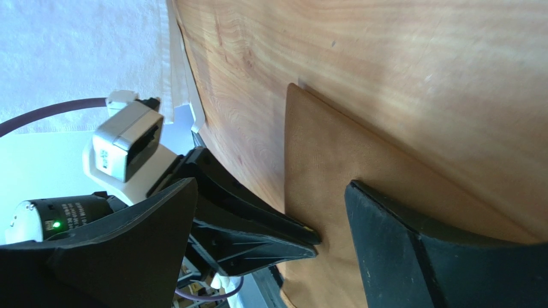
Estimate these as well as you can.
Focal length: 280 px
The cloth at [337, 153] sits 51 millimetres from the gripper's fingertips.
